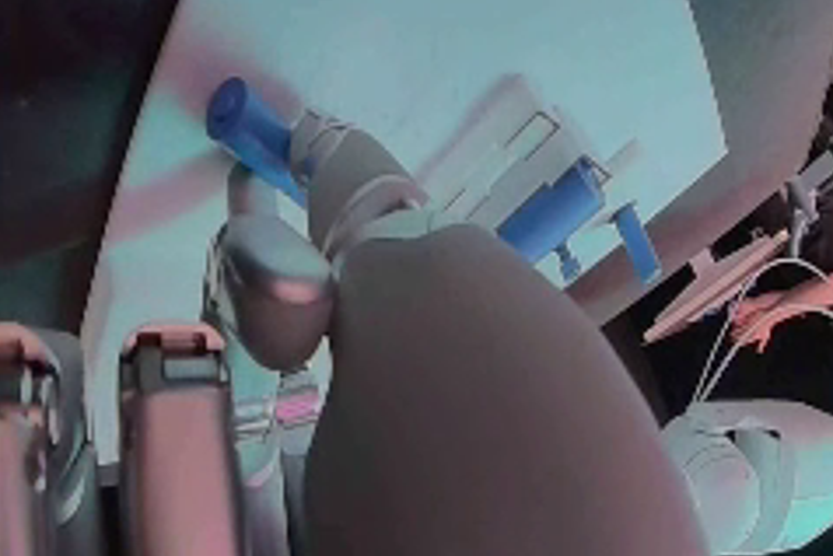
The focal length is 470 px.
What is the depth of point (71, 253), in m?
0.140
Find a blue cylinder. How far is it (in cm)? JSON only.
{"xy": [236, 120], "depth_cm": 11.2}
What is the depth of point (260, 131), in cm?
11.7
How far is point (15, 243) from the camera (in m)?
0.125
